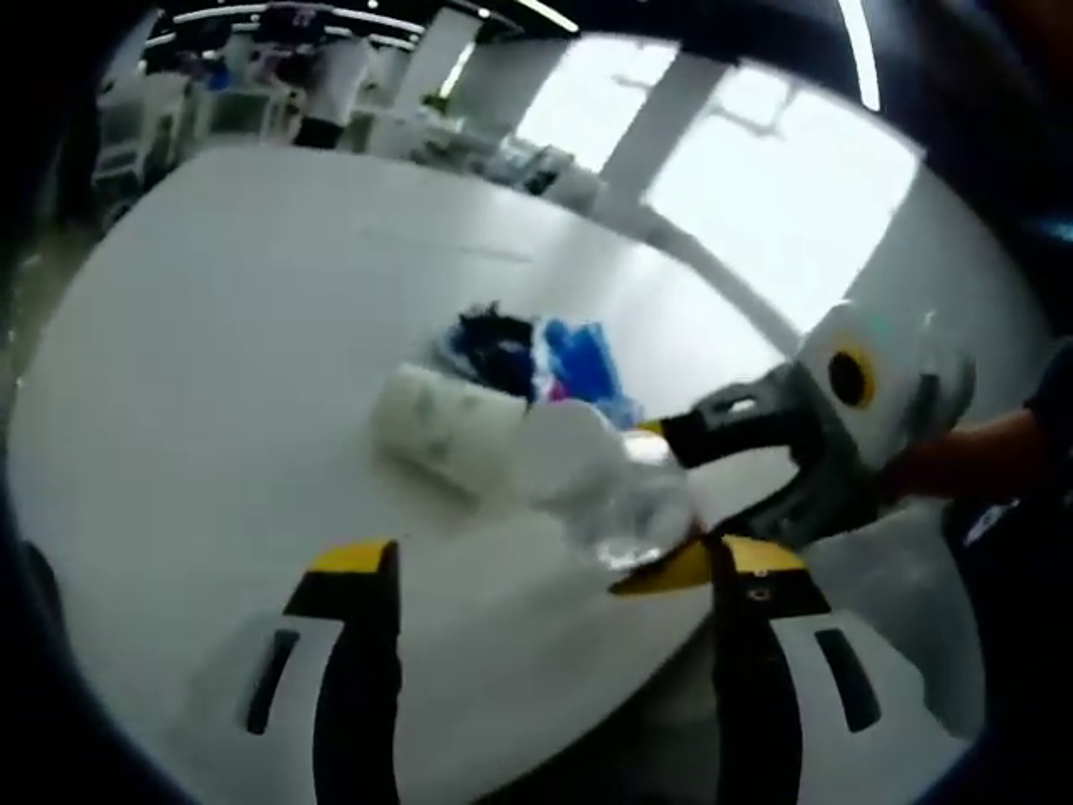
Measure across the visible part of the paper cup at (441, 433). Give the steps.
Actual size ≈ 5.7 cm
Endpoints: (430, 470), (458, 380)
Size in the image = √((458 − 430)² + (470 − 380)²) = 94 px
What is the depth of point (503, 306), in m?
0.44
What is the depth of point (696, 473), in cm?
38.3
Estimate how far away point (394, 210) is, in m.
0.51
